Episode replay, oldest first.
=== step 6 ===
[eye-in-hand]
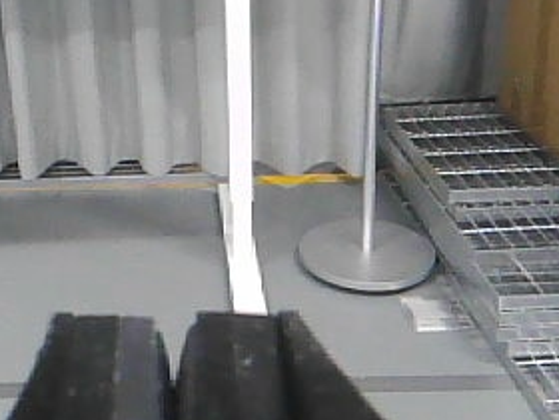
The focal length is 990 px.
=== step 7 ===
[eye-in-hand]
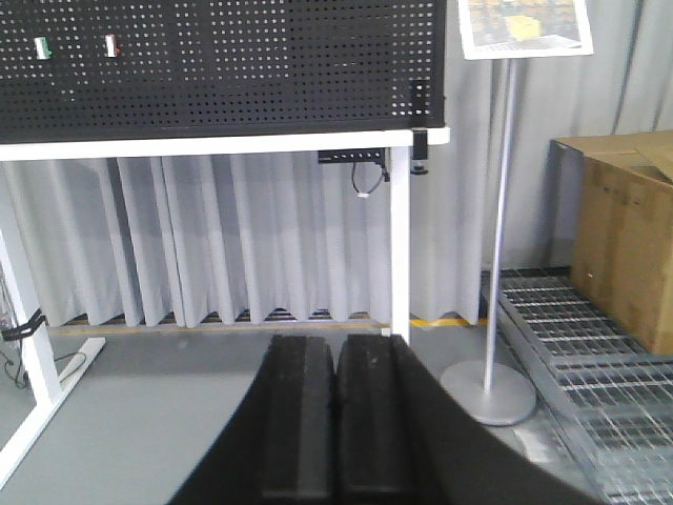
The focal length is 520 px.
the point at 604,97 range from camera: 1.82 metres
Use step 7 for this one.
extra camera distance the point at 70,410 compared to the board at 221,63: 0.58 metres
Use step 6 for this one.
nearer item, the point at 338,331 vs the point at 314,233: the point at 338,331
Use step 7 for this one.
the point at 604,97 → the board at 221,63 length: 1.42 metres
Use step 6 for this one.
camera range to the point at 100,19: 2.27 metres
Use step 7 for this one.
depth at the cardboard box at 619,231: 1.47 metres
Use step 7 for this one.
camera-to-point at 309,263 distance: 1.92 metres
